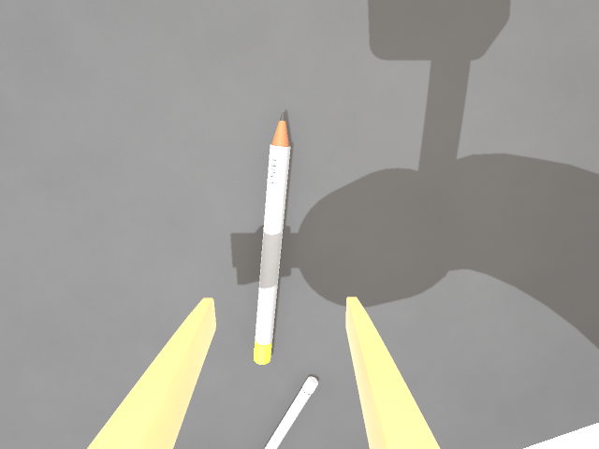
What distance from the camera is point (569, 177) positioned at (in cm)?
18.3

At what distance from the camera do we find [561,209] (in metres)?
0.19

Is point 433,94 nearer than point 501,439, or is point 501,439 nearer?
point 433,94

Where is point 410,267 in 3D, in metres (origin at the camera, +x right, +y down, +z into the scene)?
(0.061, 0.023, 0.200)

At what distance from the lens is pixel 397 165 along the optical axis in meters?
0.18

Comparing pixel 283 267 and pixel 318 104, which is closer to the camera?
pixel 318 104

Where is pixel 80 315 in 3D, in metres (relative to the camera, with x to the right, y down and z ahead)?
(-0.130, 0.054, 0.216)

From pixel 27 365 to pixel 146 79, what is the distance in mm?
192

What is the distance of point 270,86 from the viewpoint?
17.5 centimetres

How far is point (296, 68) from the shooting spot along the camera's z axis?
0.17 m

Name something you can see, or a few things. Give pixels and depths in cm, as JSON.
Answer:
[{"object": "pencil", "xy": [293, 412], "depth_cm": 22.4}, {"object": "pen", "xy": [271, 241], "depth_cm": 18.8}]

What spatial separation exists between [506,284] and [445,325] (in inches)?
1.59

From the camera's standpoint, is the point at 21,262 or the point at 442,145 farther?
the point at 21,262

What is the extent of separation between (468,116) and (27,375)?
29.9cm

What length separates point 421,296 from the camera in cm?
20.5

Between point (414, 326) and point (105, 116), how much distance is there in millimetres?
201

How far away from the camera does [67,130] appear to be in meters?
0.18

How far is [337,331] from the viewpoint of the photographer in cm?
21.4
